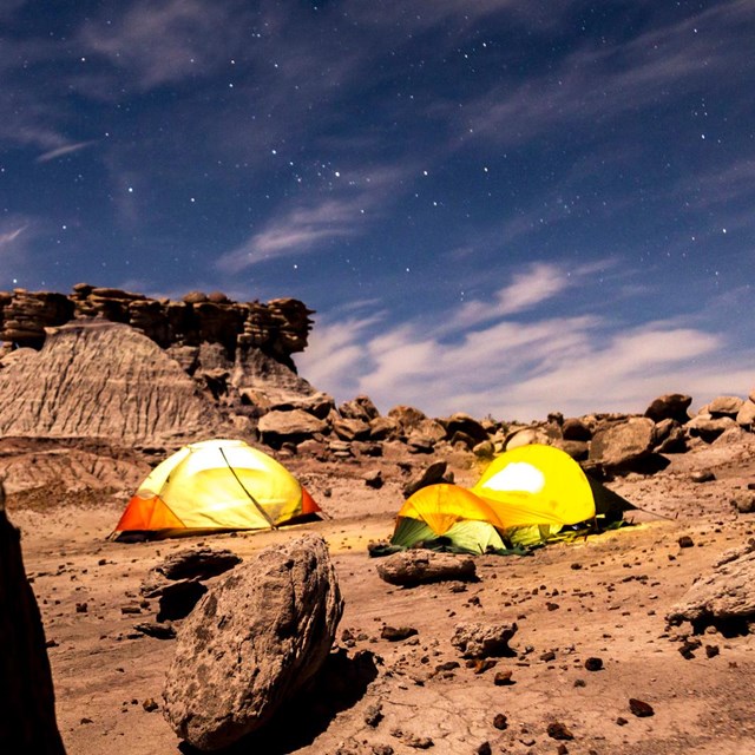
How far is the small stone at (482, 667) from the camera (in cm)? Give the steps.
Opposite edges: (470, 666), (495, 663)
Real size ≈ 25.0 cm
Size in the image = sqrt((495 - 470)^2 + (666 - 663)^2) = 25 px
Focal length ≈ 640 px
Depth = focal length * real size / size in the image = 640 * 25.0 / 25 = 640.0 cm
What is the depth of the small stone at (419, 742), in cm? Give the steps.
Opposite edges: (405, 741), (434, 744)
Real size ≈ 22.3 cm
Size in the image = sqrt((434 - 405)^2 + (744 - 741)^2) = 29 px
Depth = focal length * real size / size in the image = 640 * 22.3 / 29 = 492.1 cm
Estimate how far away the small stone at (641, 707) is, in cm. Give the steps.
Opposite edges: (628, 703), (654, 714)
Real size ≈ 22.4 cm
Size in the image = sqrt((654 - 628)^2 + (714 - 703)^2) = 28 px
Depth = focal length * real size / size in the image = 640 * 22.4 / 28 = 512.0 cm
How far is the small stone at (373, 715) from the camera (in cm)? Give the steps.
Opposite edges: (375, 703), (375, 727)
Real size ≈ 20.0 cm
Size in the image = 727 - 703 = 24 px
Depth = focal length * real size / size in the image = 640 * 20.0 / 24 = 533.3 cm
